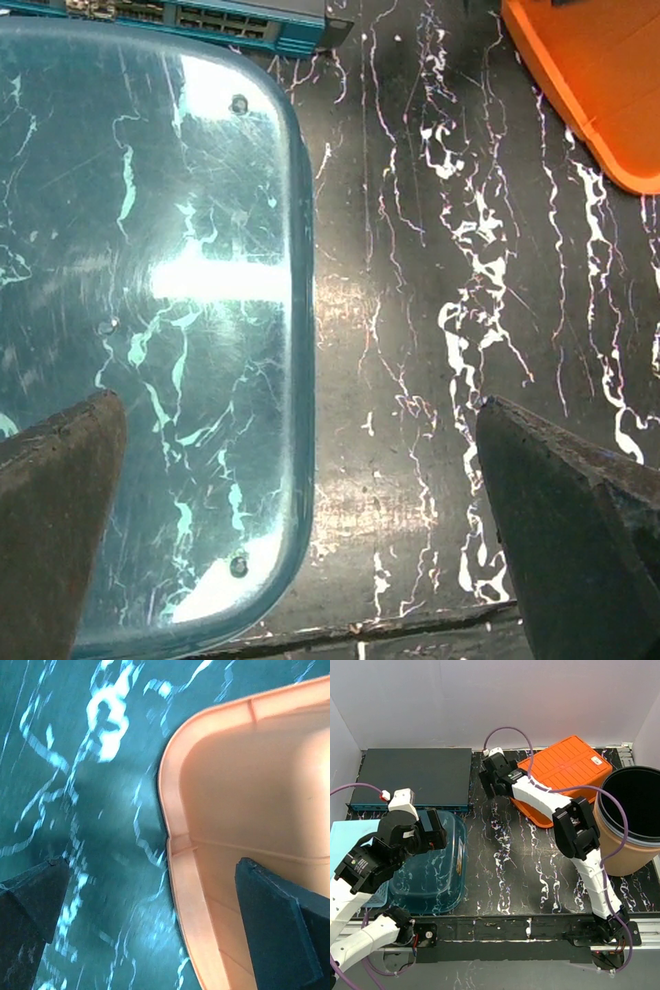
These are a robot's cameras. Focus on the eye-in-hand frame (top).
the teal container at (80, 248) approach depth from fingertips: 19.3 cm
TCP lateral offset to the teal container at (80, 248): 13.8 cm left
